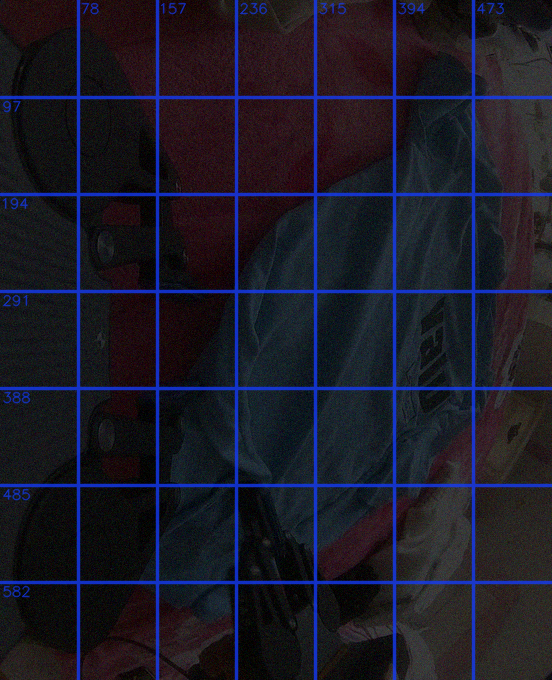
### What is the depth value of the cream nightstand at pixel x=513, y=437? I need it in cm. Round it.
107cm

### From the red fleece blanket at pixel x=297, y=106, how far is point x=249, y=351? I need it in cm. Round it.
14cm

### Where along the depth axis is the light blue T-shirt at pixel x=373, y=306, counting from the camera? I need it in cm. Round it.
20cm

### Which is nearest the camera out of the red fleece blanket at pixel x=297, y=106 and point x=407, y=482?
the red fleece blanket at pixel x=297, y=106

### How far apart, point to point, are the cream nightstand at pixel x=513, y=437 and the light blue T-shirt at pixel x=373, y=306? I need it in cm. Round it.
141cm

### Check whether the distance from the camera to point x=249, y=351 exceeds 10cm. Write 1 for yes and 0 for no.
1

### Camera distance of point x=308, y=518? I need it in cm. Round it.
28cm

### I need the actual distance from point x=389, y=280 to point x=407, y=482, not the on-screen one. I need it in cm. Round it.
26cm

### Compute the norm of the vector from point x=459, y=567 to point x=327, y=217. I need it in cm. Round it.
154cm

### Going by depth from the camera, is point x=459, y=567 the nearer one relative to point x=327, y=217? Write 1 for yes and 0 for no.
0

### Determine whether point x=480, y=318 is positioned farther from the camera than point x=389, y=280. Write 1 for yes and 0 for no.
1

